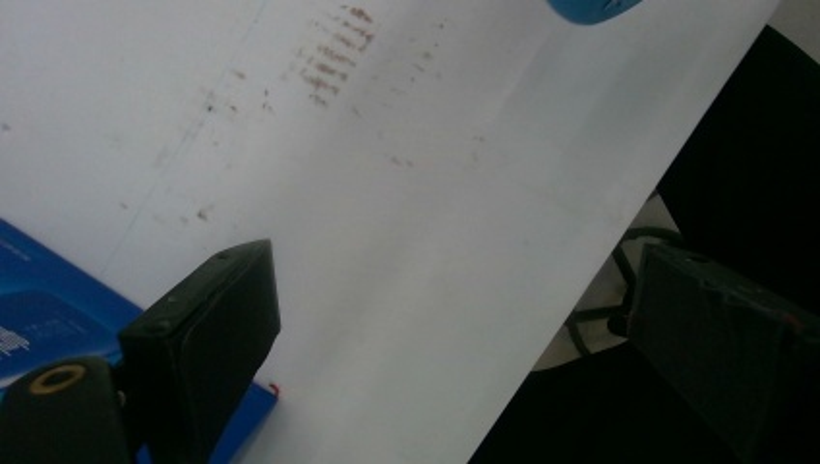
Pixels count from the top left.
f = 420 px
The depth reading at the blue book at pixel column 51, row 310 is 25 cm.
